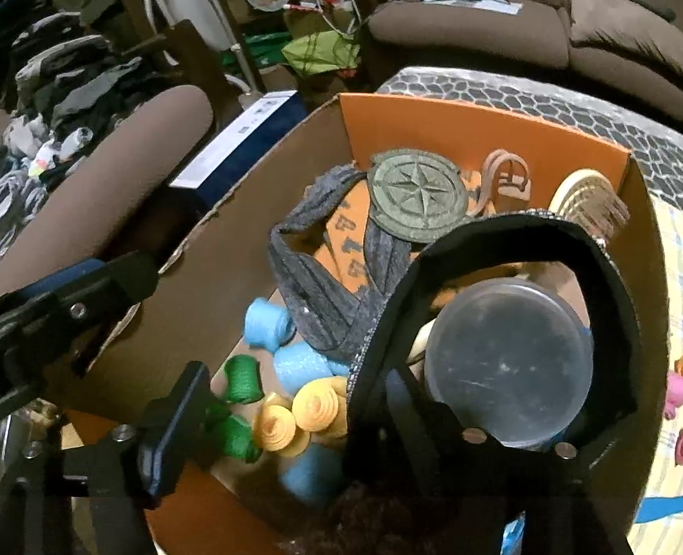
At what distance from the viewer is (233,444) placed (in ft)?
0.560

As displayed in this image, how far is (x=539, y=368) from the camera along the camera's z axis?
0.125m

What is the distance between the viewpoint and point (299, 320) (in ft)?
0.631

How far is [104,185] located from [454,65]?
93.3cm

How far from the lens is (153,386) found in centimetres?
17.3

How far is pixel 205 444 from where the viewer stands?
0.616 ft

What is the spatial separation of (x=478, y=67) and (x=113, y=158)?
93.5cm

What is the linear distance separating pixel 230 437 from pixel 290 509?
0.056m

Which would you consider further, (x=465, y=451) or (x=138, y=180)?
(x=138, y=180)

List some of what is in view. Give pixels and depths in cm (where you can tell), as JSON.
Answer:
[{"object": "orange cardboard box", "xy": [480, 122], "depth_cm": 20.0}, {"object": "round compass medallion", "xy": [418, 196], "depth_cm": 21.2}, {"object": "black band", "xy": [513, 239]}, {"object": "round grey lid", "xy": [508, 364], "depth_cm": 12.9}]

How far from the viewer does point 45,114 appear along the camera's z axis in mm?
484

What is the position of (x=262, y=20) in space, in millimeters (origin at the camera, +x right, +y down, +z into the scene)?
(-314, -1170, 1163)

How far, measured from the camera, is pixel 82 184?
0.494 meters

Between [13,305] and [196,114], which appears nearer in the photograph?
[13,305]

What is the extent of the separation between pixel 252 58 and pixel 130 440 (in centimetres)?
130.3

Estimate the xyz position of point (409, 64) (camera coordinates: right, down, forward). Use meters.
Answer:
(0.228, -0.647, 0.867)

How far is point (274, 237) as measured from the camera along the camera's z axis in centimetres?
19.2

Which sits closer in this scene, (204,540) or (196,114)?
(204,540)
